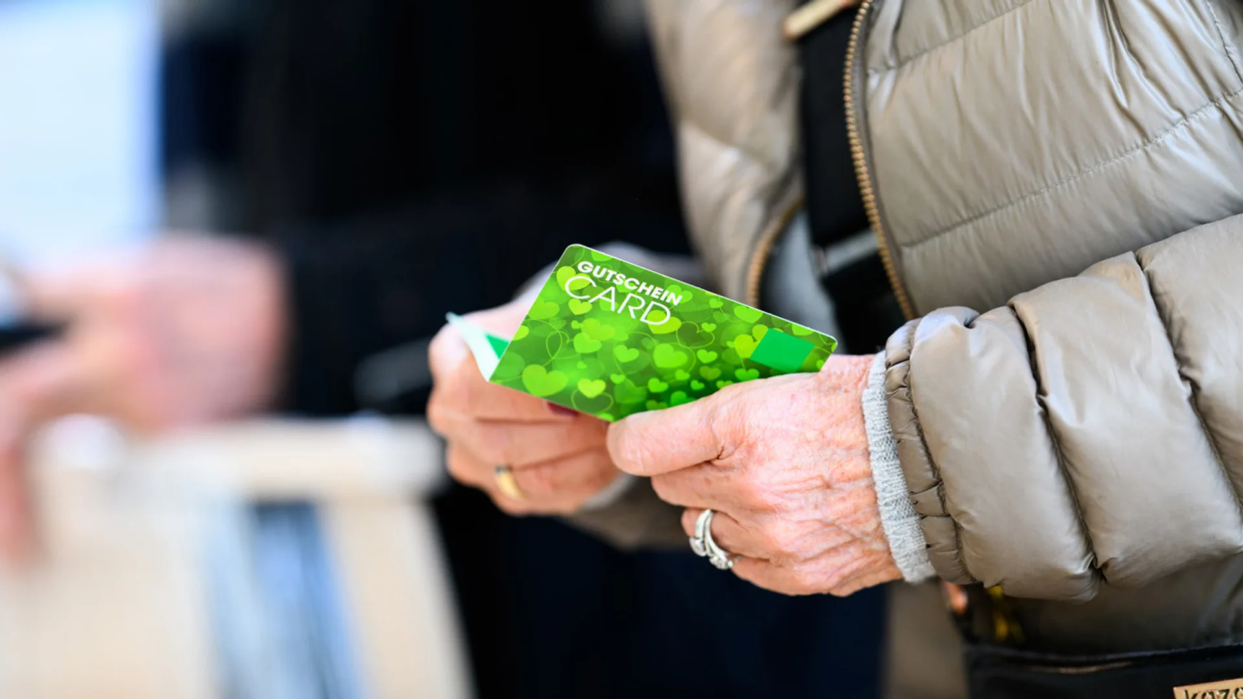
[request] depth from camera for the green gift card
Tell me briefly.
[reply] The green gift card sits 33.2 centimetres from the camera.
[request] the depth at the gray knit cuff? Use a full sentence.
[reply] Looking through the camera, the gray knit cuff is about 32.6 centimetres away.
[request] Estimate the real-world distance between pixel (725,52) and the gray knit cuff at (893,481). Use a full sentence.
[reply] The vector from pixel (725,52) to the gray knit cuff at (893,481) has a length of 17.8 centimetres.
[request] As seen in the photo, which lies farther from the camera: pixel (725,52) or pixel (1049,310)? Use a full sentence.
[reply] Comparing pixel (1049,310) and pixel (725,52), the more distant object is pixel (725,52).
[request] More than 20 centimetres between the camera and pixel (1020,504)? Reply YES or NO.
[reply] YES
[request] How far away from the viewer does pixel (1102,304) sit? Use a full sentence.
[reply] Relative to the camera, pixel (1102,304) sits at a depth of 29.4 centimetres.
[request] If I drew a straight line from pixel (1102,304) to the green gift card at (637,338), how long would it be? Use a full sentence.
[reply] Between pixel (1102,304) and the green gift card at (637,338), the distance is 12.9 centimetres.
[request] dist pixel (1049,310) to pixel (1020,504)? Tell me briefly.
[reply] Between pixel (1049,310) and pixel (1020,504), the distance is 5.3 centimetres.
